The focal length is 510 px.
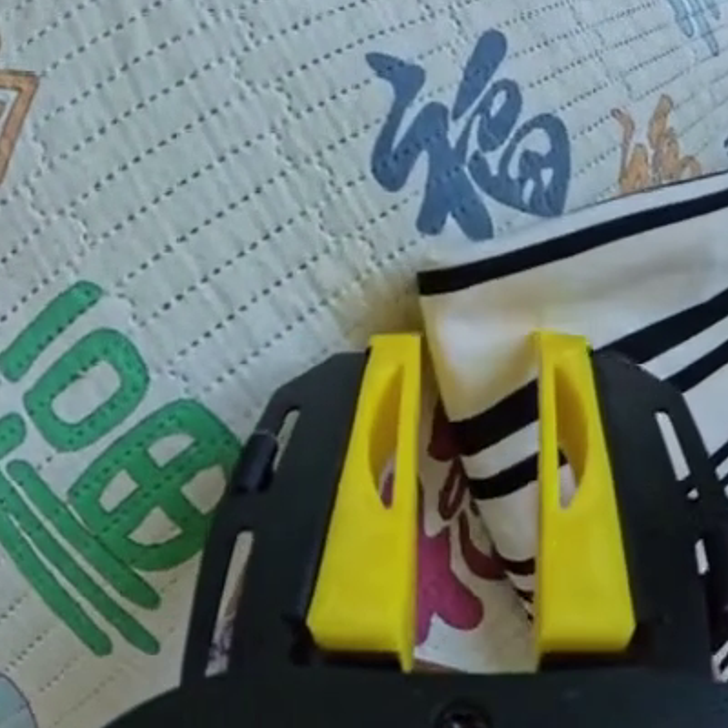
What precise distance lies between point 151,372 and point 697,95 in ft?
0.87

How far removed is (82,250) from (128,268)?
0.55 inches

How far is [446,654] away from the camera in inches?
6.91

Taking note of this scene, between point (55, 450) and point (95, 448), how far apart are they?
12 millimetres

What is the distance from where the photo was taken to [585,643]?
0.06 meters

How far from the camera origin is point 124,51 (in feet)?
0.40

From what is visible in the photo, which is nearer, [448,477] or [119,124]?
[119,124]

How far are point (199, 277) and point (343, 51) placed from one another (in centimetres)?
8.0

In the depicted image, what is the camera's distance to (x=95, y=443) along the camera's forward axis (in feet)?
0.44

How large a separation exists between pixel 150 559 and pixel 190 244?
0.09 m

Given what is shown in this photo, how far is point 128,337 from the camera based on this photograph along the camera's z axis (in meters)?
0.14

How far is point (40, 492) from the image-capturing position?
0.13 metres

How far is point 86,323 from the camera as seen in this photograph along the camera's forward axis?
0.13m

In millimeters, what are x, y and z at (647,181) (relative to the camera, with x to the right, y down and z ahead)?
(118, -78, 185)

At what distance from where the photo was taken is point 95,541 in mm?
136

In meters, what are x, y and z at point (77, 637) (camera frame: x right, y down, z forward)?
(-0.091, 0.083, 0.136)

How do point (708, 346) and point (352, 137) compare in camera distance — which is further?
point (708, 346)

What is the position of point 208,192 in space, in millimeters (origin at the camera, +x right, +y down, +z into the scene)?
(-45, -46, 136)

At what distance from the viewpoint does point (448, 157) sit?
0.15m

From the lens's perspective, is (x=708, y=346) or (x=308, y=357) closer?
(x=308, y=357)

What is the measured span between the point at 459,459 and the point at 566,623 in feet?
0.36
